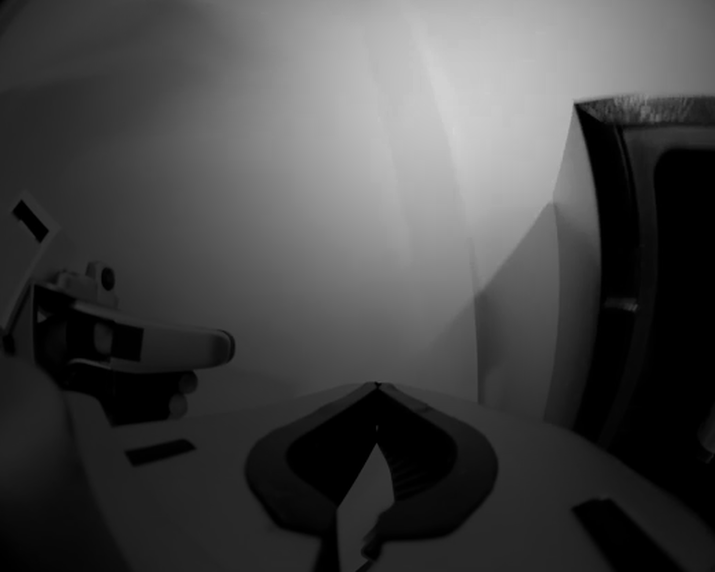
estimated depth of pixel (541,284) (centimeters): 34
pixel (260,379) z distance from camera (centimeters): 30
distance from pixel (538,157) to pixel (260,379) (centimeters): 65
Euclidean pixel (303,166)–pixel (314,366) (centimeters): 36
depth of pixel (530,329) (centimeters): 37
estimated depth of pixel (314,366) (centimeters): 36
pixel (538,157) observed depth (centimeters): 28
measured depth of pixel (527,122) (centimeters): 27
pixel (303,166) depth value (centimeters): 35
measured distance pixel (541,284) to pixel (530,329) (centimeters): 11
